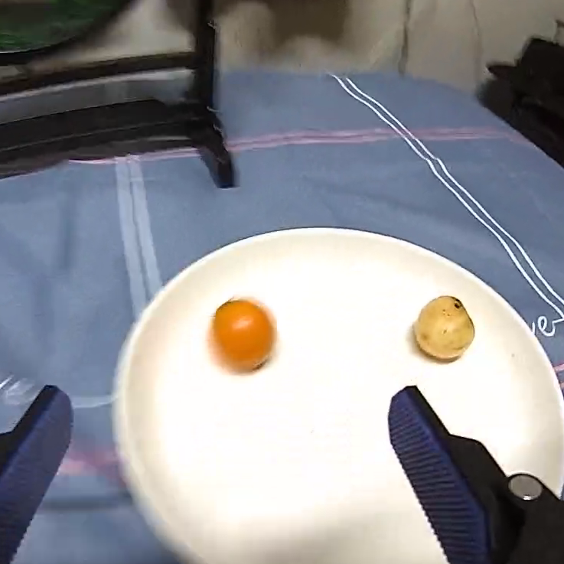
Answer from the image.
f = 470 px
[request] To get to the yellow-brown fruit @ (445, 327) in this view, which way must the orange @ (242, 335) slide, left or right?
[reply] Right.
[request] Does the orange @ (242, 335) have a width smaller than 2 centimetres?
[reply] No.
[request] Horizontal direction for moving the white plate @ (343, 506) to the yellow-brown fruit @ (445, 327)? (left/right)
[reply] Right.
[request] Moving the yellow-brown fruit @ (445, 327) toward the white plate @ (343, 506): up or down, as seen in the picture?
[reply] Down.
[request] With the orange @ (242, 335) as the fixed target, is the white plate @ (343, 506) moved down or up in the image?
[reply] Up.
